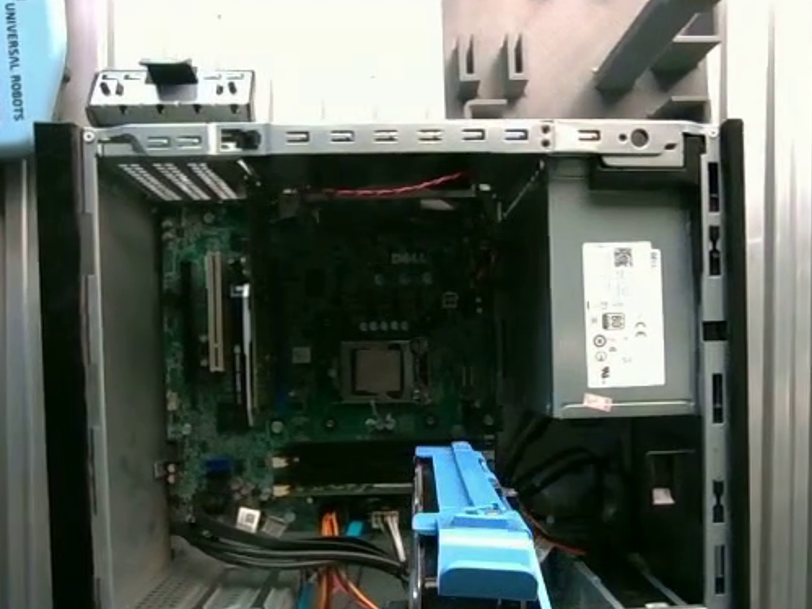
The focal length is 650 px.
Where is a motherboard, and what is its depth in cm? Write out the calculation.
Pixel: (329, 326)
Edge pixels: (165, 360), (495, 352)
Size in the image = sqrt((495 - 165)**2 + (360 - 352)**2) = 330 px
True size ~ 24.3 cm
Distance from the camera = focal length * true size / size in the image = 650 * 24.3 / 330 = 47.9 cm
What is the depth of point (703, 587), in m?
0.34
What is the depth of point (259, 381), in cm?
41.2
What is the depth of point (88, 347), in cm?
32.0
